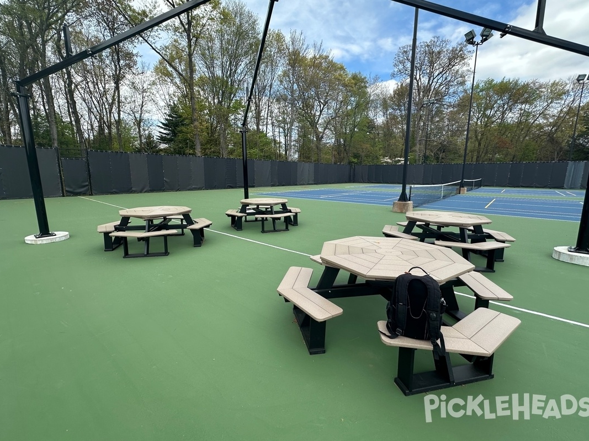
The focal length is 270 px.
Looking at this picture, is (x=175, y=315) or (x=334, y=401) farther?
(x=175, y=315)

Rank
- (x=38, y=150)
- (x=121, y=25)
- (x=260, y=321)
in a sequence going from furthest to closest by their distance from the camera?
(x=121, y=25) → (x=38, y=150) → (x=260, y=321)

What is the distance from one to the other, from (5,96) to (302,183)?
961 inches

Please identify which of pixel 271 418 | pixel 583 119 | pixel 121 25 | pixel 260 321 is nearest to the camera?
pixel 271 418

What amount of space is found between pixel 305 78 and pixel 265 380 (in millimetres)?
34018

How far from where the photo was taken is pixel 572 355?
2204 millimetres

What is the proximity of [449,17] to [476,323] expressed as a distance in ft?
13.1

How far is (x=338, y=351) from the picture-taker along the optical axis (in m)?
2.24

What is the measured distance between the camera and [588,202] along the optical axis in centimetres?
427

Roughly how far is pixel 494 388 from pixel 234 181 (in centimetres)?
2233

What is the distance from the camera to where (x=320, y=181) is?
1248 inches

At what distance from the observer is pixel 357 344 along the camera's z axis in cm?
235

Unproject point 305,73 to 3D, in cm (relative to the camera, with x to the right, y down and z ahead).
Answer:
(123, -1663, 3084)

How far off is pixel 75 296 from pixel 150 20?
4230 mm

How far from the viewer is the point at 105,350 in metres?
2.21

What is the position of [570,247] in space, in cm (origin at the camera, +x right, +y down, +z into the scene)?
(463, 46, 466)

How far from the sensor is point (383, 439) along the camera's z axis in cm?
150

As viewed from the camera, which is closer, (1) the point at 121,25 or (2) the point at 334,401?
(2) the point at 334,401

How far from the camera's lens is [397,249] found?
2.83 meters

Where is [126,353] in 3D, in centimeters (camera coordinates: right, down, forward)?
(-136, 107, 218)

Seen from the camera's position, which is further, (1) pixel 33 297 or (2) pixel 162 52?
(2) pixel 162 52

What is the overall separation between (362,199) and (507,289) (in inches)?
458

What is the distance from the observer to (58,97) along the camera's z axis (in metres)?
23.8
